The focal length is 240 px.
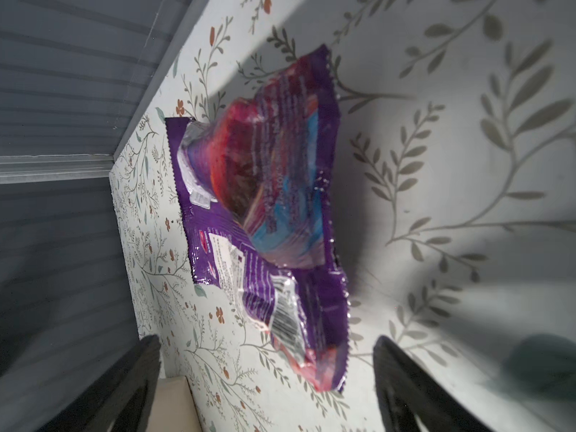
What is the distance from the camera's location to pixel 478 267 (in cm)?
8.8

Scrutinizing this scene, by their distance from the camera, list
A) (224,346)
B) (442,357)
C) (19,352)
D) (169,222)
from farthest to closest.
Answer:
(19,352), (169,222), (224,346), (442,357)

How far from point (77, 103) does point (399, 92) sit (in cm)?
45.2

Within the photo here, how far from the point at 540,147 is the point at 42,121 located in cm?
57.1

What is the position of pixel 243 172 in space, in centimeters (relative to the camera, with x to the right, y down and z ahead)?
(-1.6, -1.4, 8.4)

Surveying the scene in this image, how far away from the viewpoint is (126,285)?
0.629m

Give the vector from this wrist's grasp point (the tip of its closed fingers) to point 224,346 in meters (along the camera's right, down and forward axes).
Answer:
(-0.055, 0.075, 0.146)

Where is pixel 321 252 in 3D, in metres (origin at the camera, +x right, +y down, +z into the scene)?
(0.011, 0.012, 0.086)

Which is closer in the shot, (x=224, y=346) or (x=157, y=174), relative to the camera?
(x=224, y=346)

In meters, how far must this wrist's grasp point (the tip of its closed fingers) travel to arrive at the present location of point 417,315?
0.064

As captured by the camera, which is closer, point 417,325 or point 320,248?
point 320,248

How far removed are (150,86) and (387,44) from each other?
30.0 centimetres

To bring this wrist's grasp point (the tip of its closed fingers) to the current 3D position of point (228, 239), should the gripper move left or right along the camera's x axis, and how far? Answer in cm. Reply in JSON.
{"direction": "left", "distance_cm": 2.5}

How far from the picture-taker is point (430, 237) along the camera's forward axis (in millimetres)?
96

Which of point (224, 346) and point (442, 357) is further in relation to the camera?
point (224, 346)

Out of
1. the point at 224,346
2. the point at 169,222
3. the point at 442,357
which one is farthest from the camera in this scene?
the point at 169,222

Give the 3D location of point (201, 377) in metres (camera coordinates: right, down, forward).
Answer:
(-0.113, 0.194, 0.305)

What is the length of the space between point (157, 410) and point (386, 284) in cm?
37.9

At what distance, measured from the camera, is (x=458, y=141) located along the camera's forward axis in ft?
0.279

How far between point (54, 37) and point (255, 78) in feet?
0.798

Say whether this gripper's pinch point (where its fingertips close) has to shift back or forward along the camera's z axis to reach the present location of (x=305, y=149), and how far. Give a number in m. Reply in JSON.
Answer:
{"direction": "back", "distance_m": 0.018}

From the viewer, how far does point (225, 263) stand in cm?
15.5

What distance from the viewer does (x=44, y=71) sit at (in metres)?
0.258

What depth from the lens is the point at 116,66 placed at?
0.283 m

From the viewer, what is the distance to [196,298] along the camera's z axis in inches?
10.84

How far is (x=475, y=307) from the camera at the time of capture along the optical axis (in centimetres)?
9.0
